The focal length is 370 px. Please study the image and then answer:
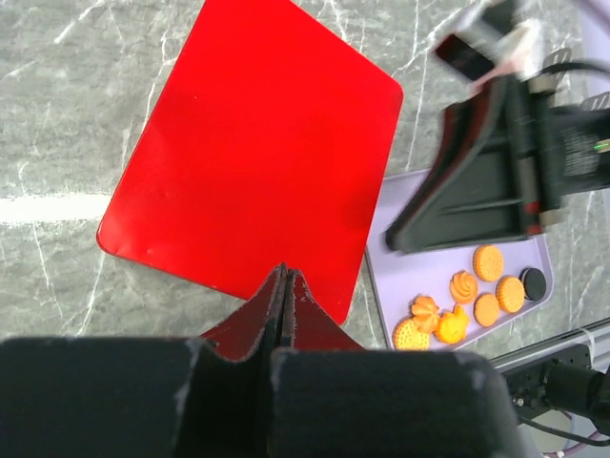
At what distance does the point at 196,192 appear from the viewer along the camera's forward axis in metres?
0.270

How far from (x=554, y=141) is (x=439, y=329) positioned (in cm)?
27.2

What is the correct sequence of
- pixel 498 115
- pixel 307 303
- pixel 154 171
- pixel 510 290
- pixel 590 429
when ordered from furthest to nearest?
pixel 590 429, pixel 510 290, pixel 154 171, pixel 498 115, pixel 307 303

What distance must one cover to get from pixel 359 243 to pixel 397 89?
16.2 centimetres

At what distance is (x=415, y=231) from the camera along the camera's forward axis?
0.232m

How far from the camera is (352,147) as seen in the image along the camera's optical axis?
13.13 inches

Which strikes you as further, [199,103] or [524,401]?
[524,401]

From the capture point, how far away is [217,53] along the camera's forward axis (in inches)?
11.14

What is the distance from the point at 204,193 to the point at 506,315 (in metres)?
0.448

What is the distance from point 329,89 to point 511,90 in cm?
15.4

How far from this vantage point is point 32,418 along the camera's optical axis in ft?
0.096

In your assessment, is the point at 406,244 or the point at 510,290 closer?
the point at 406,244

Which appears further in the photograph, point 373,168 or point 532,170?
point 373,168

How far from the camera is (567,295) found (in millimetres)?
577

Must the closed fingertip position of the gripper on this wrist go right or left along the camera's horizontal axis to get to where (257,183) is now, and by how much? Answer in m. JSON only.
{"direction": "left", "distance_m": 0.030}

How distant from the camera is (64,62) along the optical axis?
11.96 inches

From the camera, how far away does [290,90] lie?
0.309 meters

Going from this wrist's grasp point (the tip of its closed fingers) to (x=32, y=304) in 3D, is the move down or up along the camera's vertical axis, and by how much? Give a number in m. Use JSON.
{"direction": "down", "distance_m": 0.038}

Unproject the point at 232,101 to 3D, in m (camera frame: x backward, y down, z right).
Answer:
(-0.286, -0.100, -0.055)

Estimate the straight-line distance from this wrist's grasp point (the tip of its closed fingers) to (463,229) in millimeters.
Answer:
136

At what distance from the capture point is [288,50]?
311 mm

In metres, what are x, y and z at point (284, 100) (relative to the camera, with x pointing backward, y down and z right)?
(-0.306, -0.107, -0.016)

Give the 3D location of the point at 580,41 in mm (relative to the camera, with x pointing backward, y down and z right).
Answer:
(-652, -335, 489)

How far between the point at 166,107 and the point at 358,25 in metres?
0.285

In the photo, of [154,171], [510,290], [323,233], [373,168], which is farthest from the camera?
[510,290]

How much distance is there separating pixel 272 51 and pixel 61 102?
17.7 centimetres

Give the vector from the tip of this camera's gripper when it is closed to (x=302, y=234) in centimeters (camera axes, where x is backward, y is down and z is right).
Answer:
(-15.7, -1.5, 0.5)
